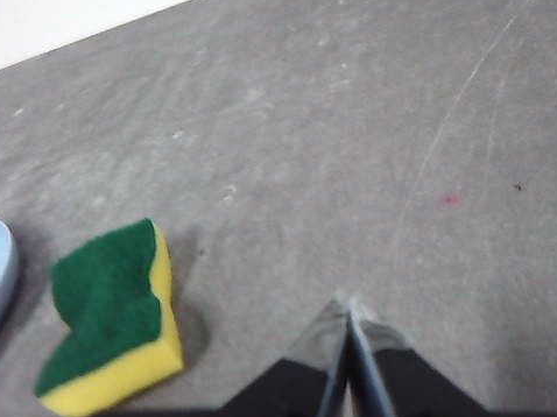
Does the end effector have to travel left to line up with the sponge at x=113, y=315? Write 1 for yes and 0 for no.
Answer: 1
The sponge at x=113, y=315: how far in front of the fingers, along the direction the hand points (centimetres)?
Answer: 11.5
